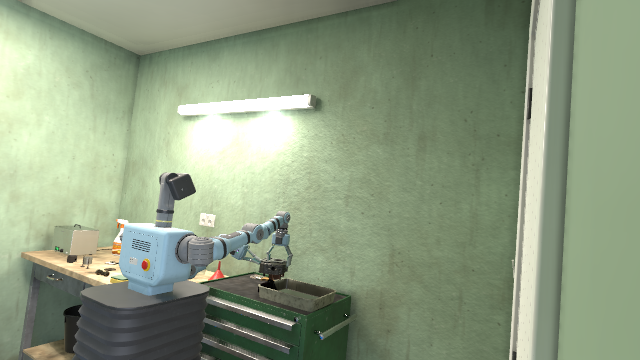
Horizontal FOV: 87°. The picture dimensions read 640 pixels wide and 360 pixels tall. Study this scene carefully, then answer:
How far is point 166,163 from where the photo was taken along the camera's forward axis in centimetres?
269.9

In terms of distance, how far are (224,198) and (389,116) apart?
1256 mm

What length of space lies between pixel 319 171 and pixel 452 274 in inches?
35.27

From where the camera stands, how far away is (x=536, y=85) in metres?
0.751

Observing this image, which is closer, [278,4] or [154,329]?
[154,329]

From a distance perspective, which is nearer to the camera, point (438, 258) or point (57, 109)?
point (438, 258)

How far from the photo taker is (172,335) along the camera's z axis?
1.257 metres

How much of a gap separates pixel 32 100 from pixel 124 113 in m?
0.648

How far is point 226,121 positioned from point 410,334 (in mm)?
1789

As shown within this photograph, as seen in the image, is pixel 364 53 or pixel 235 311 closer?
pixel 235 311

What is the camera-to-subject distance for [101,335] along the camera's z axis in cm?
112.2

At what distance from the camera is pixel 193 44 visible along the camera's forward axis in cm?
269.2

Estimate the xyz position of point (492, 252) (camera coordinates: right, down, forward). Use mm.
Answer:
(771, 324, 1511)

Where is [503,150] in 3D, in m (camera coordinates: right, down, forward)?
(0.832, -0.134, 1.533)

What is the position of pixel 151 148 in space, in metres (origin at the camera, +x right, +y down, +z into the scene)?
(-1.404, -0.263, 2.816)

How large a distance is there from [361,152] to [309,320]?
912 millimetres

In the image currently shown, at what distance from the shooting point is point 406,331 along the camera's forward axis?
65.21 inches

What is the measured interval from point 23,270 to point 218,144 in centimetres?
163.4

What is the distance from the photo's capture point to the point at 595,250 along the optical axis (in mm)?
136

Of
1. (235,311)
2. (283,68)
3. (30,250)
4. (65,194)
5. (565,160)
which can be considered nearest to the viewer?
(565,160)

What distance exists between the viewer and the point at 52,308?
8.384 feet

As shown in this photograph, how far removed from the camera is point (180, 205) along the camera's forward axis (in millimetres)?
2564

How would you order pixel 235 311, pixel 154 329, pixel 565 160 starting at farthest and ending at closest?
pixel 235 311, pixel 154 329, pixel 565 160
